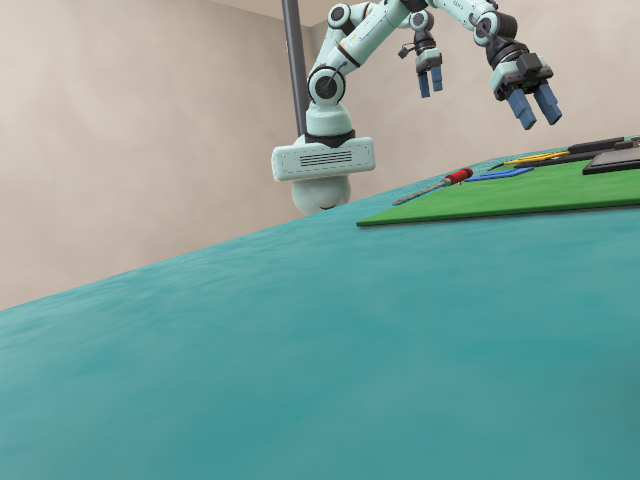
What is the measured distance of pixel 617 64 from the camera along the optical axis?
2084mm

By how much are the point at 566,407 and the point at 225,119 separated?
2511 millimetres

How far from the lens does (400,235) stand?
0.377 meters

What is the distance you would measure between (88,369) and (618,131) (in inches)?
104.13

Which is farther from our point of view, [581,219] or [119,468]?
[581,219]

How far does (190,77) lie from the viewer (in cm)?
224.2

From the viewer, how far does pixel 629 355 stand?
4.78 inches

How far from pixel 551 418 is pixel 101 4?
2360 millimetres

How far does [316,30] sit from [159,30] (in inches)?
52.85

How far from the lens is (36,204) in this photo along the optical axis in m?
1.647

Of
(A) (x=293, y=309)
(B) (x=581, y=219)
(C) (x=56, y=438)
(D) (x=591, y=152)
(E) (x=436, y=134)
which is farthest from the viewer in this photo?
(E) (x=436, y=134)

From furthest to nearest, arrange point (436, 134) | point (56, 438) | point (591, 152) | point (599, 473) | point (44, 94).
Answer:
point (436, 134) > point (44, 94) > point (591, 152) > point (56, 438) > point (599, 473)

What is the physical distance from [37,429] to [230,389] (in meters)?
0.068

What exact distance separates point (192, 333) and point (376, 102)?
115.39 inches

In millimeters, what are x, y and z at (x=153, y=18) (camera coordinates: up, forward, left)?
(1125, 2085, 846)

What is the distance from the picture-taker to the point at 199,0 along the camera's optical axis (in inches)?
91.01

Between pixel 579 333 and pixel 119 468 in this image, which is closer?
pixel 119 468

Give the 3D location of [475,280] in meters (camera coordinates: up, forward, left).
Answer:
(-0.021, 0.214, -0.081)

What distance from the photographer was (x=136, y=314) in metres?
0.273

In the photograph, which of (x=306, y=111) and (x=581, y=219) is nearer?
(x=581, y=219)

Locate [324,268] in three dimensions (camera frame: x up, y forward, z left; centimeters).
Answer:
(-2.1, 30.3, -0.3)

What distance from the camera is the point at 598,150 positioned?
0.755 m

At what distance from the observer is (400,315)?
0.185 meters
